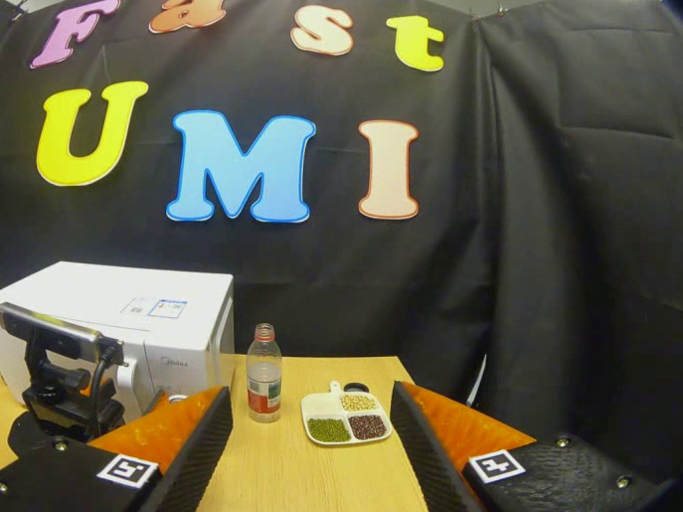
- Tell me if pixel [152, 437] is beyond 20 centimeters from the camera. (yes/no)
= No.
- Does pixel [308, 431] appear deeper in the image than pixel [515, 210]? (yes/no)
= No.
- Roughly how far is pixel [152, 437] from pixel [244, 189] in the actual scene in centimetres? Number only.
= 68
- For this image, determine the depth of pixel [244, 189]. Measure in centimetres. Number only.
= 70
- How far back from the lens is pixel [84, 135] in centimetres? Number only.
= 55
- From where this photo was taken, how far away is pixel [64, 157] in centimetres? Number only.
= 54
